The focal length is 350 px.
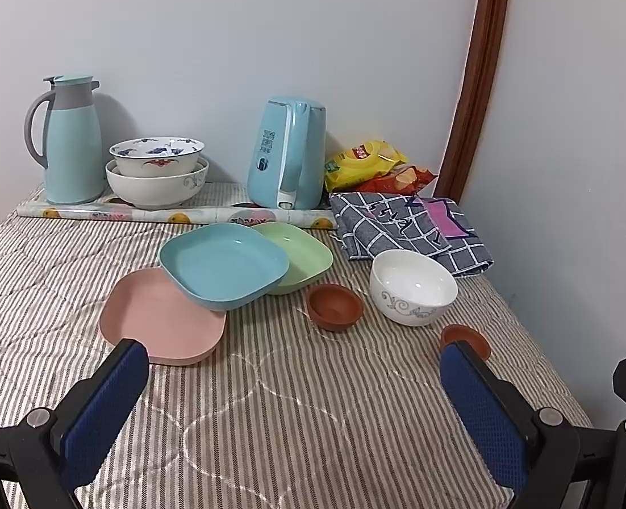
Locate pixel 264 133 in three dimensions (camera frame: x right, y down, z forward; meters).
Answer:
(-0.084, -0.214, 0.590)

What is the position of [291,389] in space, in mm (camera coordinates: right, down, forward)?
(-21, 136, 335)

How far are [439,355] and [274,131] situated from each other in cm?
44.1

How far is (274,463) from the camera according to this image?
0.872ft

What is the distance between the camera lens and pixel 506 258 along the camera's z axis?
67.5 centimetres

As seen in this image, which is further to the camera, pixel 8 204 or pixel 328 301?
pixel 8 204

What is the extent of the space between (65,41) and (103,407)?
0.754 m

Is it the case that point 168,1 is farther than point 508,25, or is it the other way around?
point 508,25

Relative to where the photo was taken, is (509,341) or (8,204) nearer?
(509,341)

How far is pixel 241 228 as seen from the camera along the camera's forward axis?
1.514 ft

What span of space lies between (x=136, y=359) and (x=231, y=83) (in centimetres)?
65.3

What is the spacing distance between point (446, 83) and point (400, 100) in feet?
0.435

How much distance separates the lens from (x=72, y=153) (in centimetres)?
49.2

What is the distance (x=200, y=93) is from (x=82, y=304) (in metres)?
0.465

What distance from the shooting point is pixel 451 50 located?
0.670 metres

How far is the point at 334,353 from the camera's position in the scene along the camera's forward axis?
0.388 metres

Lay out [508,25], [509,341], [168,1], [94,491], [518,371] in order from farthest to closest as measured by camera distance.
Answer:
[508,25] → [168,1] → [509,341] → [518,371] → [94,491]

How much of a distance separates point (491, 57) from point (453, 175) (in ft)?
1.041

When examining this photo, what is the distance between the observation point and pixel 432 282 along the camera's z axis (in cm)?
47.4

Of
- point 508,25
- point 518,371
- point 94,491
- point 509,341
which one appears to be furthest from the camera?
point 508,25

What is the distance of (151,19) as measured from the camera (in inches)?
19.94

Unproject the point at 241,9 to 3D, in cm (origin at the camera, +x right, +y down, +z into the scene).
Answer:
(-13.3, -47.1, 54.2)

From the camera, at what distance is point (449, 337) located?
0.409 m
